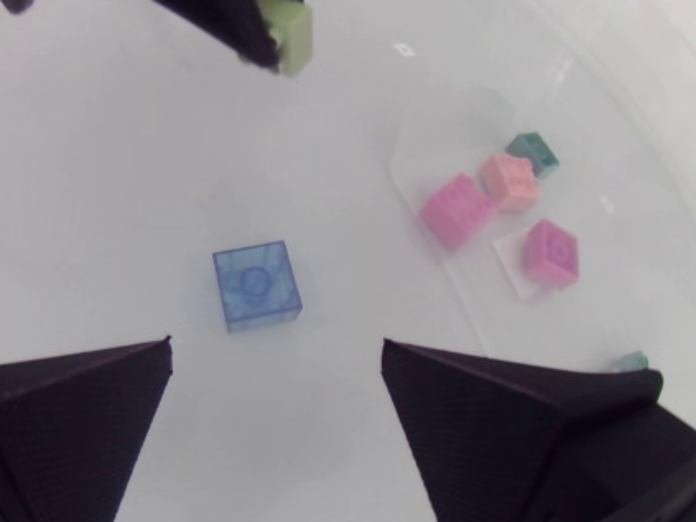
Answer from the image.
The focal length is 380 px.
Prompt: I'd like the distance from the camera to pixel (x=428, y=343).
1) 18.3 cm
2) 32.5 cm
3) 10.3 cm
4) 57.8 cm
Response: 1

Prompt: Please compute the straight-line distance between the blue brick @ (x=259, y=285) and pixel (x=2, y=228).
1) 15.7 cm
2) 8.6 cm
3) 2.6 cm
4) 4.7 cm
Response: 1

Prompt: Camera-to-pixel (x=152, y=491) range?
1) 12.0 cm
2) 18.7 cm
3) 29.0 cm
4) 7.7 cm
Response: 1

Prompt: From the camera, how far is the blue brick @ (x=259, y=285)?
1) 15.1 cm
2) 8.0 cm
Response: 1

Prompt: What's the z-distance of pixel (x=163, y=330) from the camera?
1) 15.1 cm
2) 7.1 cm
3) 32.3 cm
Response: 1

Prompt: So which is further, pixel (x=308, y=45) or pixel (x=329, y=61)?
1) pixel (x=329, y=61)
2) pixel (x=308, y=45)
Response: 1

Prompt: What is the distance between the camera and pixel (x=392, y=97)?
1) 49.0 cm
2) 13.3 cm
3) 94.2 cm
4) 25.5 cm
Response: 4

